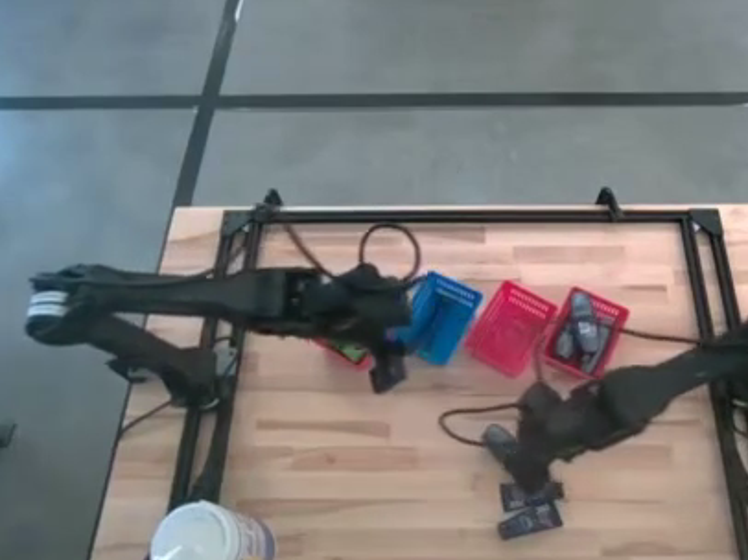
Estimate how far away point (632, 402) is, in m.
0.689
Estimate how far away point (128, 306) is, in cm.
66.3
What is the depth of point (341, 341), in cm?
77.5
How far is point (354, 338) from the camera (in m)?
0.778
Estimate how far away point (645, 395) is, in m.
0.686
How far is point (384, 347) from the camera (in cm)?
80.5
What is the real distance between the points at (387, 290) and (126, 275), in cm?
30.6
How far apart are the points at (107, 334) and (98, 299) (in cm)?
12.4
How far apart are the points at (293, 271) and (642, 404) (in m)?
0.444
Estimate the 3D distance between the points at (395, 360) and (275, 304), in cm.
17.7
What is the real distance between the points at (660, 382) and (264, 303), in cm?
46.9
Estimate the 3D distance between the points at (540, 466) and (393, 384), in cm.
23.5
